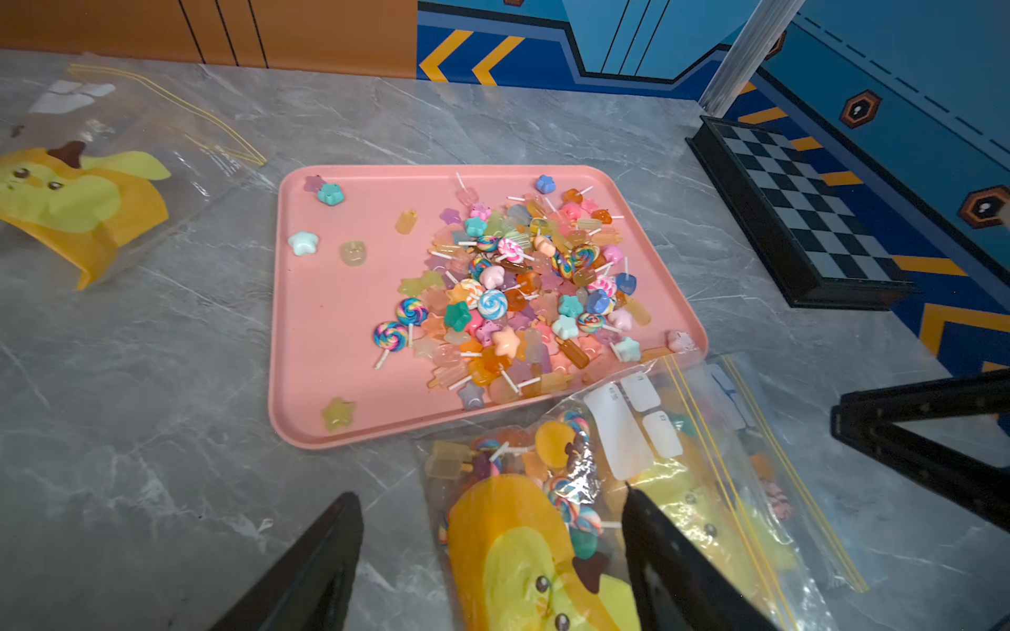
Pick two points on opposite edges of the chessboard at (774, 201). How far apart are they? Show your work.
Physical span ≈ 32.9 cm
Edge pixels: (704, 116), (864, 309)
Span in pixels = √((864 − 704)² + (309 − 116)²) = 251 px
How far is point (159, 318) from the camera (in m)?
0.263
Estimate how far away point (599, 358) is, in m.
0.322
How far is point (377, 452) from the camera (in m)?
0.246
